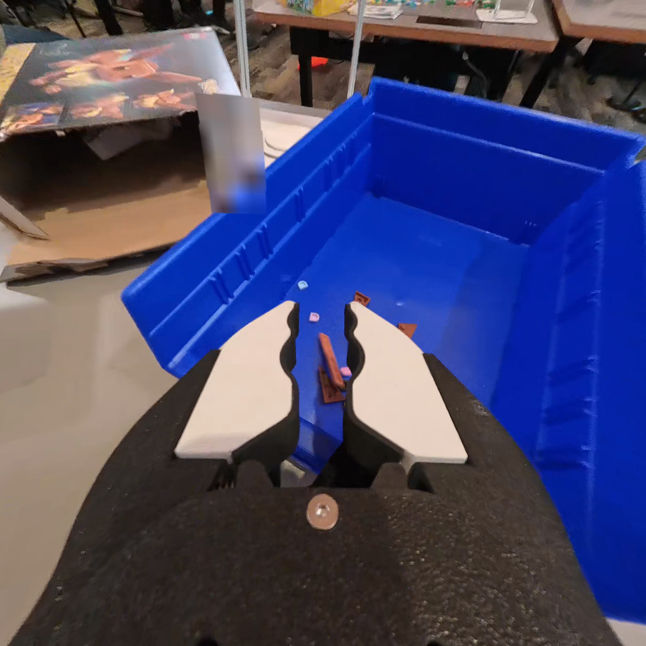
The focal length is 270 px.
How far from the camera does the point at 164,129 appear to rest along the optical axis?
36.3 centimetres

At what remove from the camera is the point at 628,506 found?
9.1 cm

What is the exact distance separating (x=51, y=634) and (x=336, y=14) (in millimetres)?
1750

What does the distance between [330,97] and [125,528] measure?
2868 millimetres

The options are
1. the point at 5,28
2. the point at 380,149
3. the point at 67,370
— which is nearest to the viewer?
the point at 67,370

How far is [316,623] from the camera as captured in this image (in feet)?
0.12

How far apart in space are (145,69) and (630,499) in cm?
51.5

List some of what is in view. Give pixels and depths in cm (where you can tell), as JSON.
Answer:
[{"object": "darker brown plate", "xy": [330, 391], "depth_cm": 19.7}, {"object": "pink stud", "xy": [345, 371]}, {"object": "torn cardboard box", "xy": [105, 195], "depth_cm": 31.5}, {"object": "long reddish-brown plate", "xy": [330, 358], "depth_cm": 20.4}, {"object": "open blue bin", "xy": [454, 146], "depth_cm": 24.7}]

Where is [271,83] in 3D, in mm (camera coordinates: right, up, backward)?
(-438, 2048, -2315)

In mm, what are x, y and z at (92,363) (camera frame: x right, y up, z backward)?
(-182, -32, -213)

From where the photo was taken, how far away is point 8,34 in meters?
1.48

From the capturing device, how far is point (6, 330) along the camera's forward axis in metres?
0.23

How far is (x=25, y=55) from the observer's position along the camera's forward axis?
331 millimetres

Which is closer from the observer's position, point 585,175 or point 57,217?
point 585,175

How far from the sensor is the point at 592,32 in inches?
36.61

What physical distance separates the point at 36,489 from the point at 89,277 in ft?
0.58

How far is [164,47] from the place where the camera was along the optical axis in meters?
0.35

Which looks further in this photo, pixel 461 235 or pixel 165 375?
pixel 461 235
